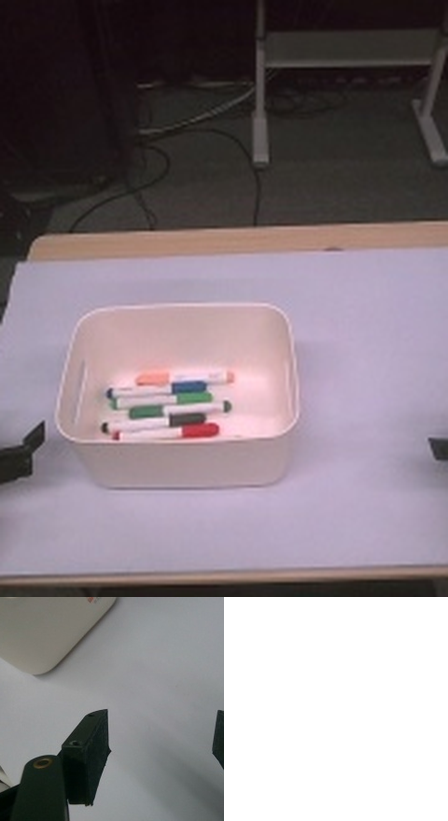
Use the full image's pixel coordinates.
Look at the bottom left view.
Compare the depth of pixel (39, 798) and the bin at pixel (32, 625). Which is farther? The bin at pixel (32, 625)
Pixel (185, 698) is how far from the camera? 6.9 inches
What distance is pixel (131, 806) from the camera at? 6.3 inches
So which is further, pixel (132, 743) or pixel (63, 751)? Pixel (132, 743)
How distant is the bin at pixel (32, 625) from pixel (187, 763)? 7.7 inches
